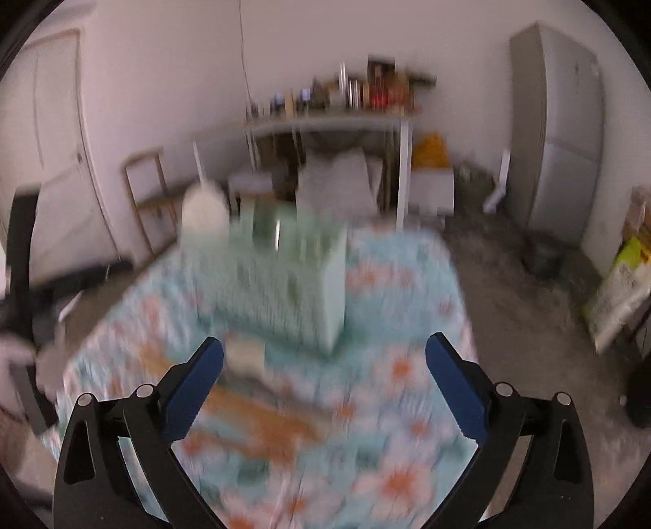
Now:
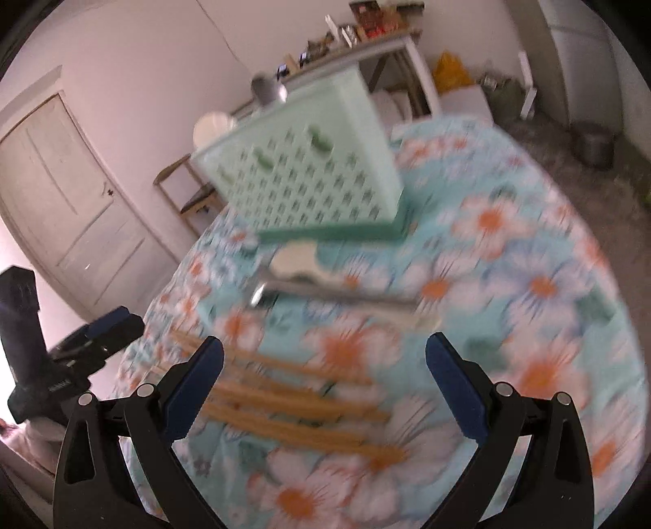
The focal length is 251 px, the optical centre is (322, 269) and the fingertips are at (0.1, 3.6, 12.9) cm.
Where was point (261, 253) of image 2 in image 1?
[214, 326]
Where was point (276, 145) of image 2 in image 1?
[257, 271]
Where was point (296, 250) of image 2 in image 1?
[249, 349]
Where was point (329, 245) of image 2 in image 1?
[274, 346]
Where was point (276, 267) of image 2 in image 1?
[231, 358]
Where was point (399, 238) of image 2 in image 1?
[330, 360]
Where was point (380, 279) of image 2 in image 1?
[309, 392]
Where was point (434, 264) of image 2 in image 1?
[350, 392]
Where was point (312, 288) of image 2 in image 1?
[257, 384]
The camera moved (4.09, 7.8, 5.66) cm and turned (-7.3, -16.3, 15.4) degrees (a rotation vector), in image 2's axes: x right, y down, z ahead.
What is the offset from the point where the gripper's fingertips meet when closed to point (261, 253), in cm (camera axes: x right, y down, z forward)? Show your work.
Same point in image 1: (214, 326)
Lens distortion: too large to triangulate
Estimated depth ~ 28.3 cm
Right of the camera ~ -7.1 cm
Down from the camera ~ -1.8 cm
From the fingertips = (right, down, depth) - fingertips = (-7.1, -1.8, 28.3) - (0.1, 3.6, 12.9) = (-7.2, -5.4, 15.4) cm
Is that point where the fingertips would close? no
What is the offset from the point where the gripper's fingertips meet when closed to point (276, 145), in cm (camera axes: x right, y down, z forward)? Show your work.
Same point in image 1: (257, 271)
Lens distortion: too large to triangulate
Estimated depth ~ 17.6 cm
Right of the camera ~ -3.5 cm
Down from the camera ~ -9.6 cm
From the fingertips = (right, down, depth) - fingertips = (-3.5, -9.6, 17.6) - (0.1, 3.6, 12.9) = (-3.6, -13.2, 4.7) cm
Is that point where the fingertips would close? no
